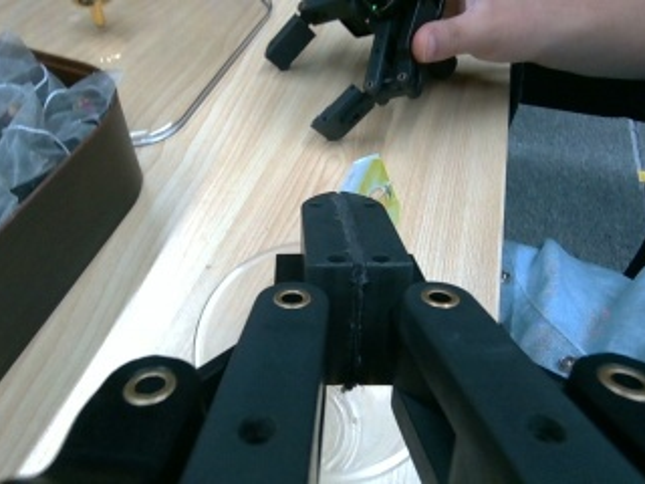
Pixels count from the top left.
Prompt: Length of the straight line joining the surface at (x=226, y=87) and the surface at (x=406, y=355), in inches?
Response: 12.2in

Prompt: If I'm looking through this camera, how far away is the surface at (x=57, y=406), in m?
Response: 0.192m

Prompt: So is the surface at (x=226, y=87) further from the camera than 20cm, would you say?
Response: yes

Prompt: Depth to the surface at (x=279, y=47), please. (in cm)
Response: 34.2cm

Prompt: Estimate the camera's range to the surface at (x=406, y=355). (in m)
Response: 0.082m

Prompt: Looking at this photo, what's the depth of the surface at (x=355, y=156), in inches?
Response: 12.1in

